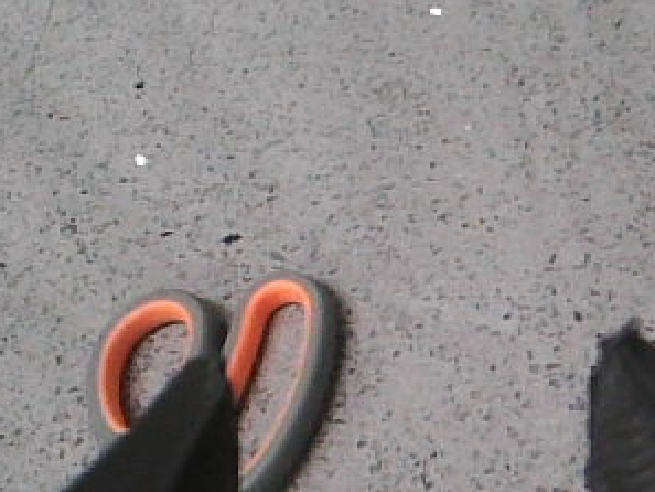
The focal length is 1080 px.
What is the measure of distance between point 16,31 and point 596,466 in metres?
0.420

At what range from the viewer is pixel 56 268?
38.0cm

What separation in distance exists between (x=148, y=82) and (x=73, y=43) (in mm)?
55

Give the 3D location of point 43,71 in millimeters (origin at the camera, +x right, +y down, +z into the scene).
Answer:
(-117, -73, 455)

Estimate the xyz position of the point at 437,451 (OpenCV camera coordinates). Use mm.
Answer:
(29, 53, 285)

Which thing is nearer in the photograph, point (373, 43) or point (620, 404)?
point (620, 404)

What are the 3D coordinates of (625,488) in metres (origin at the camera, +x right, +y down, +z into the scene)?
(0.028, 0.022, 0.101)

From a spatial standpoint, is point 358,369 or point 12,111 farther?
point 12,111

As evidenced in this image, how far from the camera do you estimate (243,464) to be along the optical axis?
303mm

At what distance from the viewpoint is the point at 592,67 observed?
0.343m

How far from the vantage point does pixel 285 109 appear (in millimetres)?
386

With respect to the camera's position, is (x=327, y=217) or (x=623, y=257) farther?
(x=327, y=217)

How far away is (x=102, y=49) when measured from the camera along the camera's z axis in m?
0.450

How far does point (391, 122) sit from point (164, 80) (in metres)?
0.106

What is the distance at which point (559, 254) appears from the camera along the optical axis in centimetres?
30.6

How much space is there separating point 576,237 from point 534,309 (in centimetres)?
2.6

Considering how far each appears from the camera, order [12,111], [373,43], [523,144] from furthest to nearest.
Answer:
1. [12,111]
2. [373,43]
3. [523,144]

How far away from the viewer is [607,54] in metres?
0.344

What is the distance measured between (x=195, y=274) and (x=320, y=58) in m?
0.096

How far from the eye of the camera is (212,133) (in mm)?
393

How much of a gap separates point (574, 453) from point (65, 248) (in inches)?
7.71

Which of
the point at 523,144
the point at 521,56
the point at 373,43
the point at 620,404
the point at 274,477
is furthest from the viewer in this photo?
the point at 373,43

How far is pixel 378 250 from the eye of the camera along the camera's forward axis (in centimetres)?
33.1
